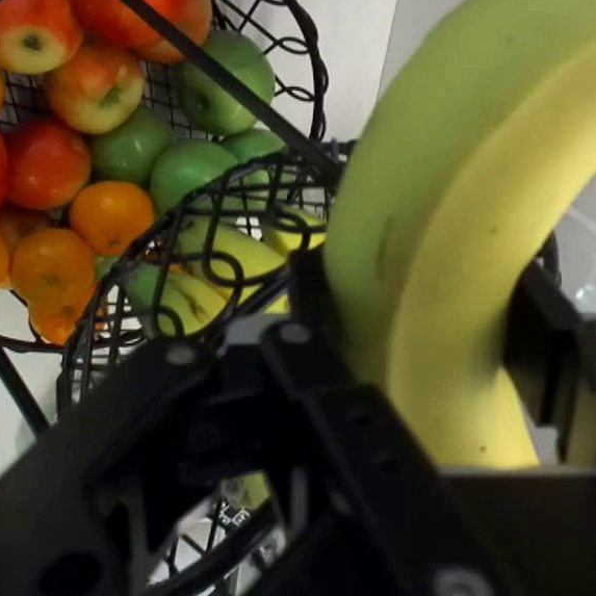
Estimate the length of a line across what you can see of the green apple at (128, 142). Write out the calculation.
Physical size ≈ 5.7 cm
Edges: (107, 179), (149, 109)
Size in pixels = √((149 - 107)² + (179 - 109)²) = 82 px
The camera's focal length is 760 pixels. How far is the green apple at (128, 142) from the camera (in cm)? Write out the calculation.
Depth = focal length × physical size / size in pixels = 760 × 5.7 / 82 = 52.8 cm
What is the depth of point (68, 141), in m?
0.502
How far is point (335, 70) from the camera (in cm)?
67.6
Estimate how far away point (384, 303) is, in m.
0.138
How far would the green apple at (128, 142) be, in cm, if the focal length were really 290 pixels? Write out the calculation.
Depth = focal length × physical size / size in pixels = 290 × 5.7 / 82 = 20.2 cm
